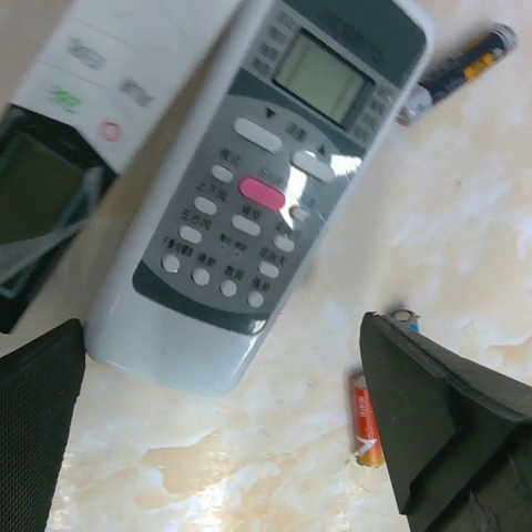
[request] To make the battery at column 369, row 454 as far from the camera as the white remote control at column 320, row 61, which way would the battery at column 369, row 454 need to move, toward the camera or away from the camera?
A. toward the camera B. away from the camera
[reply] A
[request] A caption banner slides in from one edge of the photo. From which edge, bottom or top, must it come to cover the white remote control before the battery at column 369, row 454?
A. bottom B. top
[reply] B
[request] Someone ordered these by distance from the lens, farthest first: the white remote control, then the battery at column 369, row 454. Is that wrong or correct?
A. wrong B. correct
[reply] A
